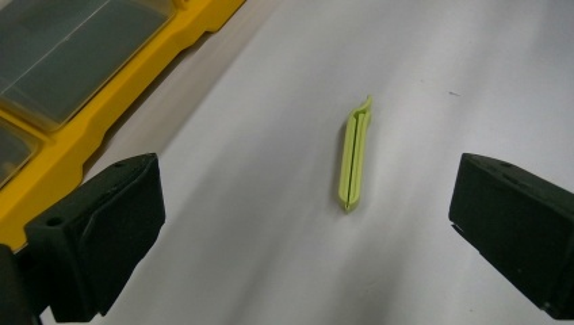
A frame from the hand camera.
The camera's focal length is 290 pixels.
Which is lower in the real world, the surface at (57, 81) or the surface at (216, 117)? surface at (216, 117)
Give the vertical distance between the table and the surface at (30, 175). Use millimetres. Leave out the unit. 25
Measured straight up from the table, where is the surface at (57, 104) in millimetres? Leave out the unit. 37
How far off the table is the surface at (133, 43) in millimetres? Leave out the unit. 32
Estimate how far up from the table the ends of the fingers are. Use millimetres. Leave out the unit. 44
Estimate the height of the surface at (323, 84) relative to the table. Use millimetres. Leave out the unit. 0
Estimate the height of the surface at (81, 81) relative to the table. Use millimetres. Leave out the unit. 36
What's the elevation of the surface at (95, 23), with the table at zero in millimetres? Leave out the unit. 54
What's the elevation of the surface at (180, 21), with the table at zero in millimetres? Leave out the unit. 26
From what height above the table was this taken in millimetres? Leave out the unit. 148
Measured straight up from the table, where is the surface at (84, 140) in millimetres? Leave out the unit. 20
